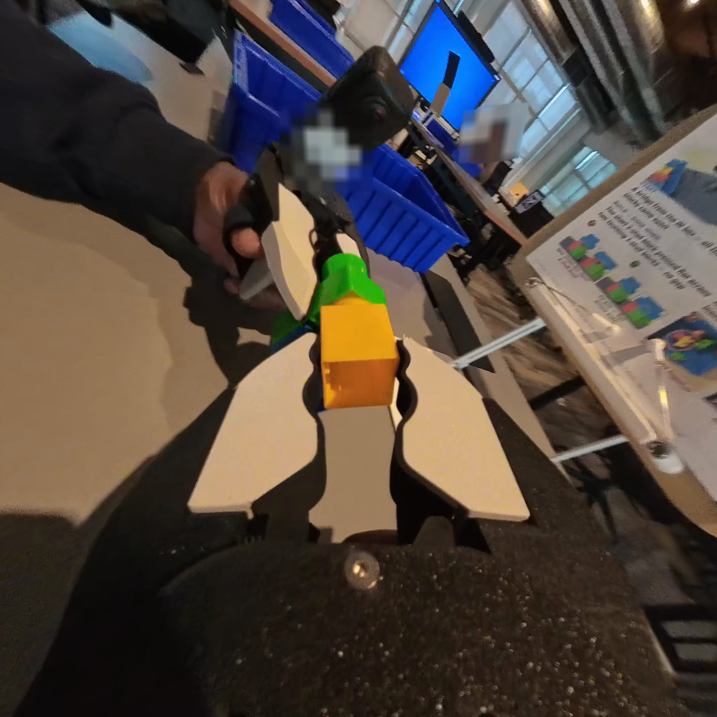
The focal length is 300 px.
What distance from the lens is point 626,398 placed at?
244mm

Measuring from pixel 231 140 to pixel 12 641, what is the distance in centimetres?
45.0

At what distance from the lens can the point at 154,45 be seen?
1.635 ft

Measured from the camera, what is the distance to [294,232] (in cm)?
17.0

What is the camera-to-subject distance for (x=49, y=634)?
0.395ft

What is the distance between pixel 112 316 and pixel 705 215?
1.553ft

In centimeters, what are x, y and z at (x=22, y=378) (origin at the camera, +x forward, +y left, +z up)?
(16.1, 18.0, -1.1)

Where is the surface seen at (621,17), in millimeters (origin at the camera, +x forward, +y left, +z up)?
(3637, -3185, 4120)

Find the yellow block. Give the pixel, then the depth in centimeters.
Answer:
(357,349), 12.0 centimeters

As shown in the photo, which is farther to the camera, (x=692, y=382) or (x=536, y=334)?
(x=536, y=334)

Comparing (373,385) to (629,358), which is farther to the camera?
(629,358)

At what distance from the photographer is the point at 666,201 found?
0.275 m

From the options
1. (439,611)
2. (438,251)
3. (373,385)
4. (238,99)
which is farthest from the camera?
(438,251)

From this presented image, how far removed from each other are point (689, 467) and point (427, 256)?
0.456 m

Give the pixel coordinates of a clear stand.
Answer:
[640, 248]

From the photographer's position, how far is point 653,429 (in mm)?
230

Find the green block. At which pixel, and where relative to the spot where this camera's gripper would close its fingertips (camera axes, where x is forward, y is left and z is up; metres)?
[345, 283], offset (0.004, 0.007, 0.029)

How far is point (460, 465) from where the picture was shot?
2.86 inches

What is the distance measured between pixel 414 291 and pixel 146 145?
0.406m

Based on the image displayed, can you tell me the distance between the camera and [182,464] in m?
0.070
